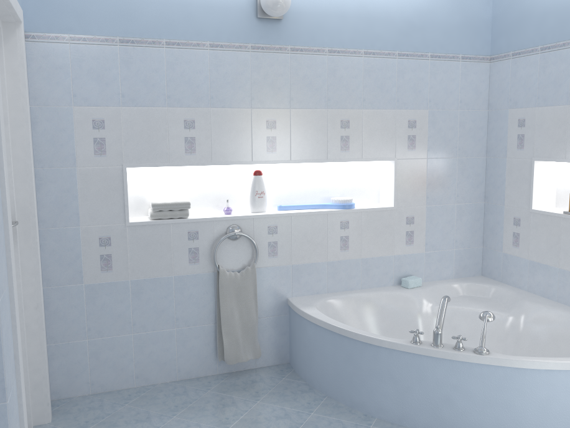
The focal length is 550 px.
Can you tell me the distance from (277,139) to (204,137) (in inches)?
18.2

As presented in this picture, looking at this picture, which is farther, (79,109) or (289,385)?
(289,385)

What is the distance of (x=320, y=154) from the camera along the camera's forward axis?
3562 mm

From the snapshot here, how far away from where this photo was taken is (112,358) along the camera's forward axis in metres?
3.29

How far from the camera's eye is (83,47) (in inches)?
119

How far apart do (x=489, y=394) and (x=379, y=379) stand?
0.55m

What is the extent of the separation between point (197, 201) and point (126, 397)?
4.06 ft

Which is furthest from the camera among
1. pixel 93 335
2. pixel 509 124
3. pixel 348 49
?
pixel 509 124

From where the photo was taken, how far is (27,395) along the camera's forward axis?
2.87 meters

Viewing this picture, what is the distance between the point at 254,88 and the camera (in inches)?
132

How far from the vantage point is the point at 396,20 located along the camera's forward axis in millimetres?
3617

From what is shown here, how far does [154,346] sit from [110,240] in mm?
699

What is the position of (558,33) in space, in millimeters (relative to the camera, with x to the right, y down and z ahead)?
(1662, -1093, 3321)

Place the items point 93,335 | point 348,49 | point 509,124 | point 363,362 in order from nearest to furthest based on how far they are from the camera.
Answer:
point 363,362 → point 93,335 → point 348,49 → point 509,124

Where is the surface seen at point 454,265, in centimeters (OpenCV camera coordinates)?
(124, 38, 403)

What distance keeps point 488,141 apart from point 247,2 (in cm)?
197

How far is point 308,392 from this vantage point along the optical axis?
3.26 m

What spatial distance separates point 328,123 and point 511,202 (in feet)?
4.57

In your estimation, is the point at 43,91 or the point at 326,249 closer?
the point at 43,91

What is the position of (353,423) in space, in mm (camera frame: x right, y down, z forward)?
(362, 1098, 2899)

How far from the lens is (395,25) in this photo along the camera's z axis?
3620mm

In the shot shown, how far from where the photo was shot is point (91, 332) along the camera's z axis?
323cm

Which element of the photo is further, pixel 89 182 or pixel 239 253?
pixel 239 253
